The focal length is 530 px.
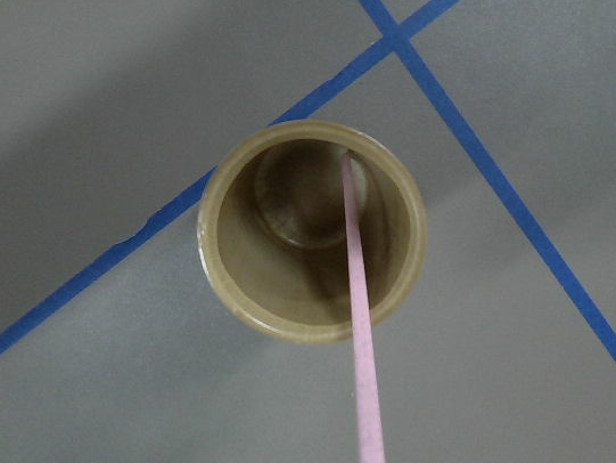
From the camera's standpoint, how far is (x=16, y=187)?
0.321 meters

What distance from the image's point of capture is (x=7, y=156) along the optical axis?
31.8 centimetres

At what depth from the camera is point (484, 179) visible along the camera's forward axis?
0.310 meters

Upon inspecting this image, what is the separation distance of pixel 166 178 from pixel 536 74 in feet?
0.739

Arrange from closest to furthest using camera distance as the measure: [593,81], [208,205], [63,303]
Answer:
1. [208,205]
2. [593,81]
3. [63,303]

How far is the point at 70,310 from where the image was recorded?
0.330 meters

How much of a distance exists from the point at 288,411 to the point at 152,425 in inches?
3.44

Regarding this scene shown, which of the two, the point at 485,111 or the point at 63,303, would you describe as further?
the point at 63,303

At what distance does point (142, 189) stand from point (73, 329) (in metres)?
0.098

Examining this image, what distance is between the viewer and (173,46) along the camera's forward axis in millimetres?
307

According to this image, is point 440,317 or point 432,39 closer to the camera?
point 432,39

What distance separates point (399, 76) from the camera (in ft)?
0.997

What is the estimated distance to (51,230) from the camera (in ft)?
1.062

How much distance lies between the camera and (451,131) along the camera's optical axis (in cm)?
30.7

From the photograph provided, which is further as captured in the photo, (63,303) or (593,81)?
(63,303)

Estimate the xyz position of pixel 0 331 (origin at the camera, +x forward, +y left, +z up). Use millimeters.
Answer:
(333, 190, -62)

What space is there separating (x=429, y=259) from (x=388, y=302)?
0.147 meters

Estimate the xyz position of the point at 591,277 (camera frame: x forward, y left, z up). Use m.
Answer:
(0.316, -0.174, -0.028)

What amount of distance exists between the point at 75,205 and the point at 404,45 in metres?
0.216

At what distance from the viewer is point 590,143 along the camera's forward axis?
0.999 ft

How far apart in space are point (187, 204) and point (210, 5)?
0.115m

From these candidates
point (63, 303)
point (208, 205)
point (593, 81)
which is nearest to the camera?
point (208, 205)

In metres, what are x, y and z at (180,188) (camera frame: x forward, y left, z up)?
(0.318, 0.076, 0.026)
